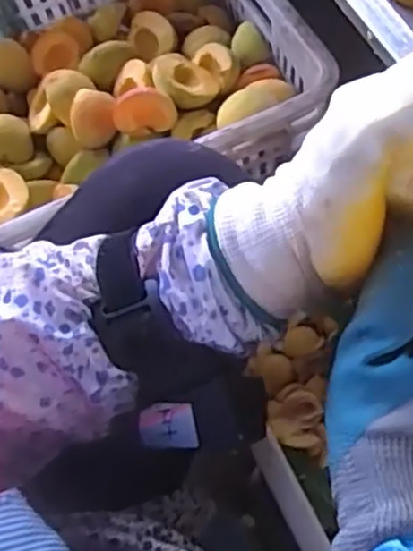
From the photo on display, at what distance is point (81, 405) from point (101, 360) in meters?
0.03

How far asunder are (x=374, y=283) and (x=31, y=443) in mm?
184

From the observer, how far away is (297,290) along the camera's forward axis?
1.028 feet

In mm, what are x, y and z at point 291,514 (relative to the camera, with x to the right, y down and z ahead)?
(55, 149, 473)

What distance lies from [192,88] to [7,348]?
0.44 meters

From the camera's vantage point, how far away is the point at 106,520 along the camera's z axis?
0.41 metres

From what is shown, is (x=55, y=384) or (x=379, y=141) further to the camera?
(x=55, y=384)

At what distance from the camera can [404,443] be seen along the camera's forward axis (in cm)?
28.4

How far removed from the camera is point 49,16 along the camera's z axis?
2.727 feet

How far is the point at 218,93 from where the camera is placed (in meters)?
0.71

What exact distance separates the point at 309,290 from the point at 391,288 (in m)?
0.04

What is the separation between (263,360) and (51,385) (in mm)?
300

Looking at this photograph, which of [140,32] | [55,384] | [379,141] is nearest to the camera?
[379,141]

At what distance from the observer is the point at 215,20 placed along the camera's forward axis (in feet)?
2.67

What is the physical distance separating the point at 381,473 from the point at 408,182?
0.12 meters

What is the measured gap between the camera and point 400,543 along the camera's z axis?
27.4 cm

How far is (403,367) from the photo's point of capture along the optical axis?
0.935 ft

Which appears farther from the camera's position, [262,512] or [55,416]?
[262,512]

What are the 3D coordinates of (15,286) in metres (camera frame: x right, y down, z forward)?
(-0.085, 0.004, 0.332)

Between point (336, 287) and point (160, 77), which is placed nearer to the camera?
point (336, 287)

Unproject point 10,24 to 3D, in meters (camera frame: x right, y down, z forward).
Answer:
(-0.230, -0.294, 0.816)

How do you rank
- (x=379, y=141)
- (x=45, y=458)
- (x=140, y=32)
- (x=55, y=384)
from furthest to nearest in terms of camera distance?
(x=140, y=32), (x=45, y=458), (x=55, y=384), (x=379, y=141)

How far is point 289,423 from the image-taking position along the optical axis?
574 millimetres
